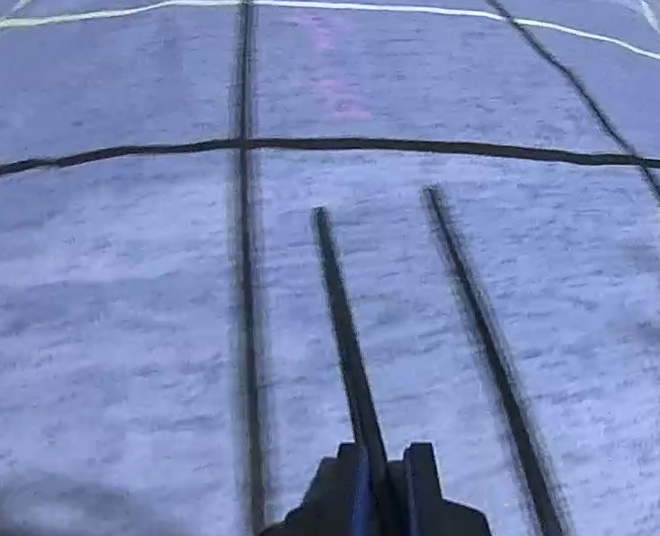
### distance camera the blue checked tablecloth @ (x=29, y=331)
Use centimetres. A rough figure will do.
14 centimeters or so.

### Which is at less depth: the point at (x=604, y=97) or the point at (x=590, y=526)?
I'd say the point at (x=590, y=526).

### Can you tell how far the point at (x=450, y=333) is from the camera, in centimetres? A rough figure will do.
Estimated at 15 centimeters.

